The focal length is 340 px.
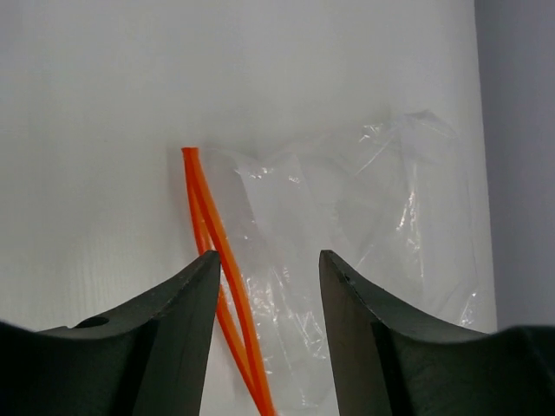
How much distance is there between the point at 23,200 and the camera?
0.257 metres

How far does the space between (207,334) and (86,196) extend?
0.205 meters

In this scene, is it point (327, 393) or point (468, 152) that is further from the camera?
point (468, 152)

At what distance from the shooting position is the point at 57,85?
10.59 inches

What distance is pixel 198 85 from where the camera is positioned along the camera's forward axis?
1.014ft

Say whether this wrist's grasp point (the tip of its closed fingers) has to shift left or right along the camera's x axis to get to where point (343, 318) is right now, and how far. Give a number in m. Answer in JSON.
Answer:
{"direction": "right", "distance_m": 0.024}

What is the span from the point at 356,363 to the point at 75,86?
29.8 cm

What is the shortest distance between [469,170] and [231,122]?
30.7cm

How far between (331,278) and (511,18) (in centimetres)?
50.2

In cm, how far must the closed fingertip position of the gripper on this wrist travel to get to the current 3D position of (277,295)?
18.7

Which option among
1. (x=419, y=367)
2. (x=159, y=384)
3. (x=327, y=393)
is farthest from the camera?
(x=327, y=393)

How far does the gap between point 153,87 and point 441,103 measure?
0.334 metres

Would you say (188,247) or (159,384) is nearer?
(159,384)

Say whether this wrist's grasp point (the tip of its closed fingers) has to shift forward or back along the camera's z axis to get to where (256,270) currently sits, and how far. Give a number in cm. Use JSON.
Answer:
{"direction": "forward", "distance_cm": 17.0}

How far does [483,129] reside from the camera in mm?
459

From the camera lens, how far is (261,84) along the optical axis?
1.086 feet

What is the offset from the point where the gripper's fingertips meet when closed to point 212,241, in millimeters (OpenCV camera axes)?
(-54, 7, 154)

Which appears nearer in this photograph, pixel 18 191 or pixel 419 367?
pixel 419 367

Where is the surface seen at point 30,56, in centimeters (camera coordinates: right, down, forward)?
(-19.4, -12.1, 26.3)

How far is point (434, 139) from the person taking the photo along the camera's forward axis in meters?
0.408

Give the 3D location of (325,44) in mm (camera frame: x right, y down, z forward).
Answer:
(51, -178, 360)

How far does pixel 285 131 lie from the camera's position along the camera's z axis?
13.30 inches

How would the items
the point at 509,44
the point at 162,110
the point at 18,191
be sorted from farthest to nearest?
the point at 509,44 → the point at 162,110 → the point at 18,191

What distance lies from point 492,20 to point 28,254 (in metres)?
0.597

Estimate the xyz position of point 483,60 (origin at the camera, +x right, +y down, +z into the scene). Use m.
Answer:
(0.284, -0.208, 0.463)

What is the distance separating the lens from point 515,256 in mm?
436

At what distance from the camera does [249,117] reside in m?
0.325
